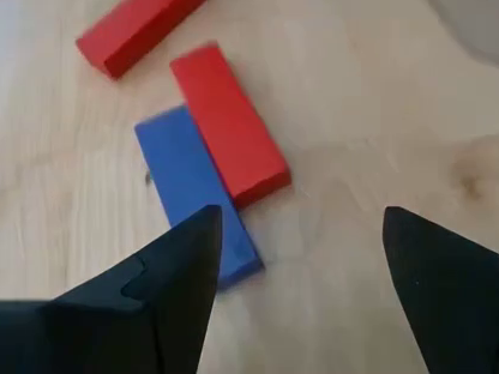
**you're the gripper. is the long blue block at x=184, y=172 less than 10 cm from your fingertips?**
Yes

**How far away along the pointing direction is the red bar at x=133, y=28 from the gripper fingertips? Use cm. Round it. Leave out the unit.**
11

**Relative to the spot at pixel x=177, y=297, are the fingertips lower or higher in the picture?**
Higher

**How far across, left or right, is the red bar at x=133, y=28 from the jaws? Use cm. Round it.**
8 to the left

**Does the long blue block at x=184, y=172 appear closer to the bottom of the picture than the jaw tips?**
No

